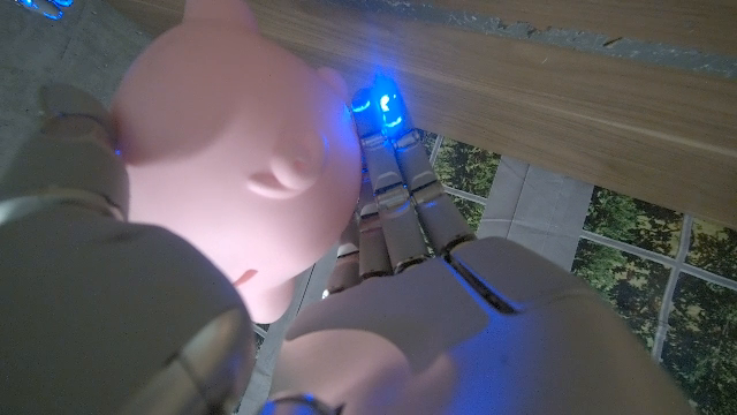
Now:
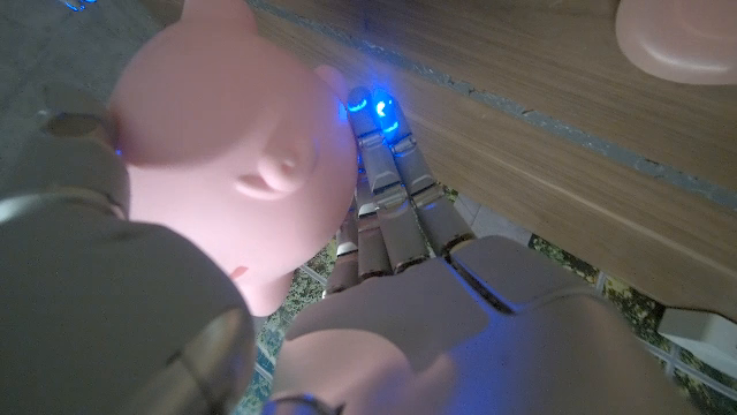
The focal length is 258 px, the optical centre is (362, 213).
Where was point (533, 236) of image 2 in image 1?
[597, 189]
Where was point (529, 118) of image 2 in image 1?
[612, 49]
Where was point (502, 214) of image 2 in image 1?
[555, 170]
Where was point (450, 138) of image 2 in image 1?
[495, 96]
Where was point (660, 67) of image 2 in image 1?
out of view
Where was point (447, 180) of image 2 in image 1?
[487, 144]
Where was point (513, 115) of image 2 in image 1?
[588, 51]
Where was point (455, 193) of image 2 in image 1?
[497, 156]
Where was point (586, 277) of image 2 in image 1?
[668, 224]
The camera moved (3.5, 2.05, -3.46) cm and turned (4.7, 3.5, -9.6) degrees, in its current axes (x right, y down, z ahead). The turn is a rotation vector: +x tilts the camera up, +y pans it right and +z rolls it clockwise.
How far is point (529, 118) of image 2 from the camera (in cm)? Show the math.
Match in image 1: (612, 49)
Lens distortion: small, but non-square pixels can throw off triangulation
Depth ≈ 26.7 cm
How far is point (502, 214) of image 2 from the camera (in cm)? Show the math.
Match in image 1: (555, 170)
Lens distortion: small
With the camera's turn undone = (555, 170) rotated by (-4.7, -3.5, 9.6) degrees = (533, 223)
Shift in x = 533 − 502 = 31 px
Pixels from centre = 533 − 362 = 171 px
Depth = (focal length × move right − pixels from centre × move ahead) ÷ shift = (258 × 3.5 − 171 × (-3.46)) ÷ 31 = (903 − (-591.66)) ÷ 31 = 1494.66 ÷ 31 = 48.2 cm
